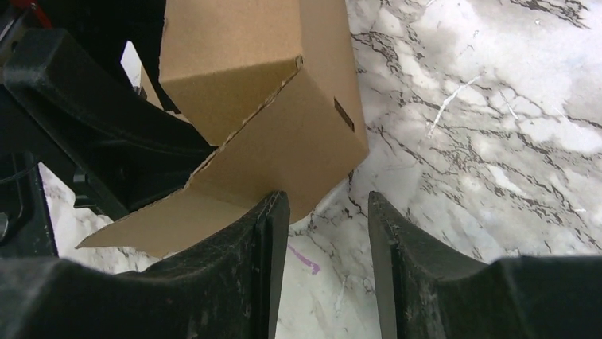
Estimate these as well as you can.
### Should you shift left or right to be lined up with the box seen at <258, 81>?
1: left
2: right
1

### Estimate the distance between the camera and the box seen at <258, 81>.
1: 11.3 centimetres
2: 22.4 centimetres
1

